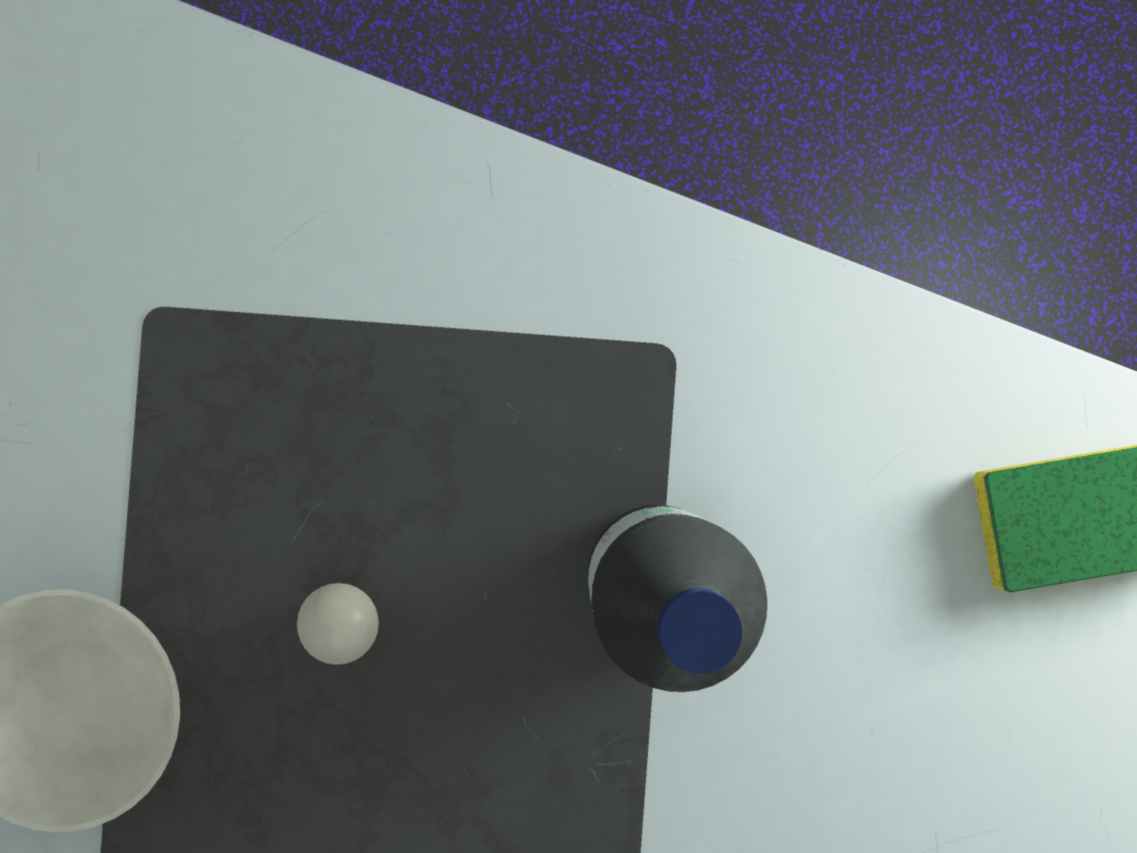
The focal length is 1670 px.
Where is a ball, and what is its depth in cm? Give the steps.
Location: (337, 624)
Edge pixels: (309, 652), (366, 595)
Size in the image = √((366 − 309)² + (652 − 595)²) = 81 px
Real size ≈ 4.2 cm
Distance = focal length × real size ÷ size in the image = 1670 × 4.2 ÷ 81 = 86.6 cm
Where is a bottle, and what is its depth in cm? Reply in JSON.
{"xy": [676, 598], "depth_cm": 61.4}
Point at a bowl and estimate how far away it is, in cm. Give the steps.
Location: (80, 710)
Edge pixels: (90, 593), (90, 826)
Size in the image = 826 − 593 = 233 px
Real size ≈ 12.2 cm
Distance = focal length × real size ÷ size in the image = 1670 × 12.2 ÷ 233 = 87.4 cm
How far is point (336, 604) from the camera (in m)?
0.871
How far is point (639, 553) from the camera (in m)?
0.706
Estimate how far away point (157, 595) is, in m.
0.910
